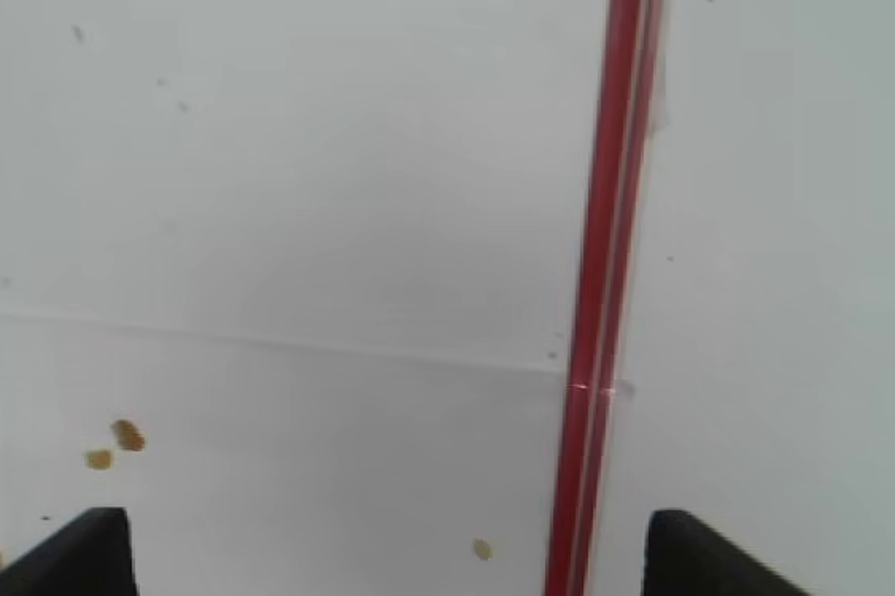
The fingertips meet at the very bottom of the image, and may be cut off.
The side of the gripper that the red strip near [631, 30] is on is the right.
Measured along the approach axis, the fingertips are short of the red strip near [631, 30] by 0.077 meters.
